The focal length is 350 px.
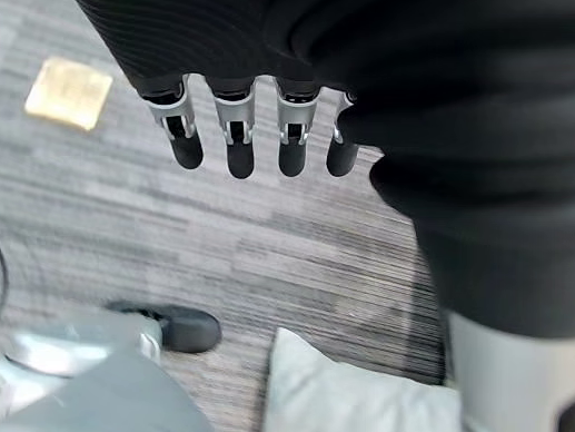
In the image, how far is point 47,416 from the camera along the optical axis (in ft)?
0.607

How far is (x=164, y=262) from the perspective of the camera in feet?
1.714

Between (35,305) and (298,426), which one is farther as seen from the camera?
(35,305)

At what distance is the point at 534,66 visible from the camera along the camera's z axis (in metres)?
0.045

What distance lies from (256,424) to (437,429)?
0.242 meters

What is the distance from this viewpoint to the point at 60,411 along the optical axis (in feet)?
0.635

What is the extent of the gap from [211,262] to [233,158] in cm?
37.4

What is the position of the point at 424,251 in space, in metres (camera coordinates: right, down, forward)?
(0.028, 0.007, 0.071)

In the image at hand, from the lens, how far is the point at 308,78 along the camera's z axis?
0.119 metres

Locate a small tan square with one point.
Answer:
[68, 94]

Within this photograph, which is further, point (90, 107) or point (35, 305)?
point (90, 107)

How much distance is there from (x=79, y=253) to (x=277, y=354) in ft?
1.059

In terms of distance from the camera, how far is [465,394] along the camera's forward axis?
71 millimetres

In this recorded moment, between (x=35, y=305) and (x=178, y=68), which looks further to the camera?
(x=35, y=305)

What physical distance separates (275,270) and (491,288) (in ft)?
1.627

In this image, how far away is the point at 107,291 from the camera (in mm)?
498

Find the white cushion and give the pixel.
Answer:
(367, 420)

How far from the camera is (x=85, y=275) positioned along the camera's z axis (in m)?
0.498

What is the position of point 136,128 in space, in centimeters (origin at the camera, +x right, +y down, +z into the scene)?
(-24.3, -14.0, 56.4)
